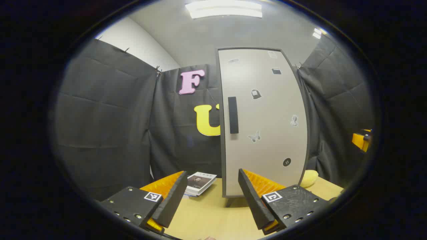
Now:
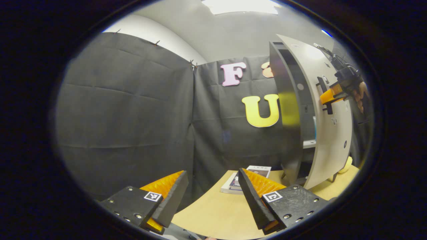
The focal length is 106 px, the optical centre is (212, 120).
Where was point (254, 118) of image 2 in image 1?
[203, 127]
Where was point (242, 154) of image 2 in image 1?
[193, 161]
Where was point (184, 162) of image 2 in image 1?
[141, 164]
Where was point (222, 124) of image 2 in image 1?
[174, 131]
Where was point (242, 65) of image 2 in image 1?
[200, 72]
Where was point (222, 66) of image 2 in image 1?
[182, 74]
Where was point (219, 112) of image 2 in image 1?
[172, 119]
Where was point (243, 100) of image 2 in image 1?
[195, 108]
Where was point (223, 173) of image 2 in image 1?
hidden
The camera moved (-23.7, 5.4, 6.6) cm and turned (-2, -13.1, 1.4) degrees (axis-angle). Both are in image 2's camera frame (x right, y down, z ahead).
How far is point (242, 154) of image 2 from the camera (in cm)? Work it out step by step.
Same point in image 1: (193, 161)
Lens distortion: too large to triangulate
Depth by eye ≈ 93.6 cm
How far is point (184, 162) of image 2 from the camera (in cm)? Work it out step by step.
Same point in image 1: (141, 164)
Lens distortion: too large to triangulate
Depth by eye ≈ 90.6 cm
